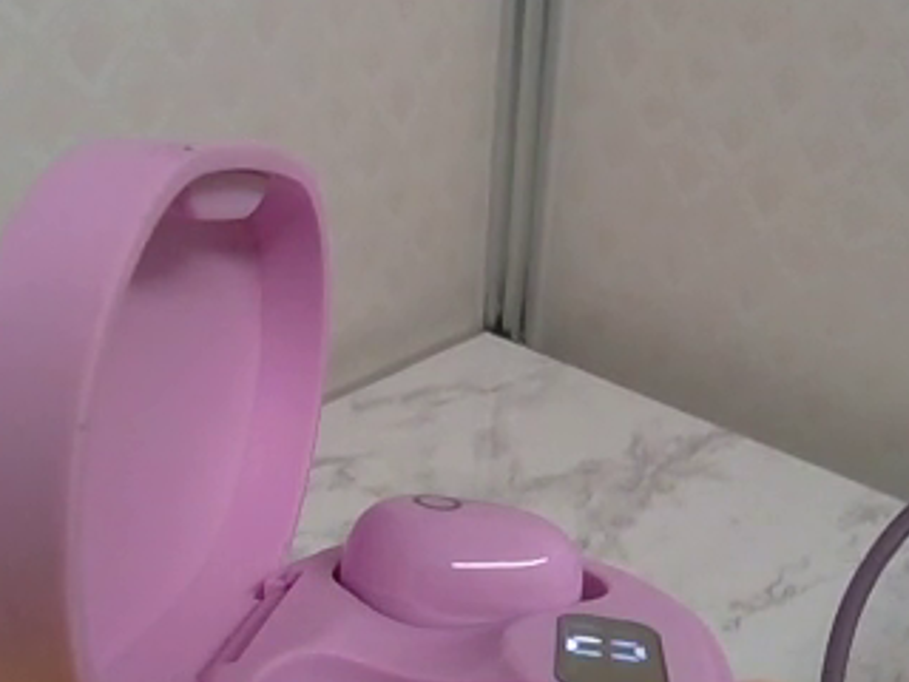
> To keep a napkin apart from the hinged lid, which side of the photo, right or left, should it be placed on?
right
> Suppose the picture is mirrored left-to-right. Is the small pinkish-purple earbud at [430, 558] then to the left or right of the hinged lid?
left
